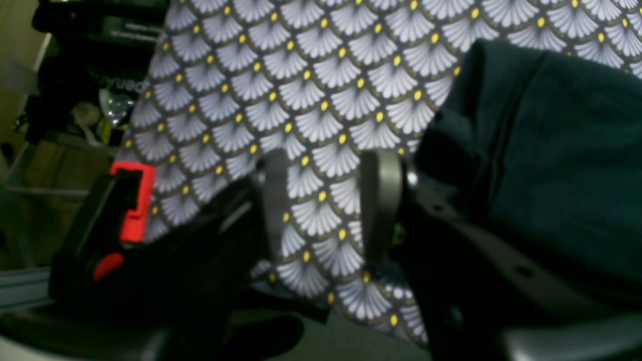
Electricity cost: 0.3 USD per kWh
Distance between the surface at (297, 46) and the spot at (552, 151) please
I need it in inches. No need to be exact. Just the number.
7
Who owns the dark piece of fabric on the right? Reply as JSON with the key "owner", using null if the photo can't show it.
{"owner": null}
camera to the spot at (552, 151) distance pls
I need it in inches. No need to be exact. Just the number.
6
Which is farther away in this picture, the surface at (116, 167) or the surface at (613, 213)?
surface at (116, 167)
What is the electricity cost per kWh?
0.3 USD
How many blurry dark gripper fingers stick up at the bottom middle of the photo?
Two
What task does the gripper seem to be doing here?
Probably folding or handling dark fabric
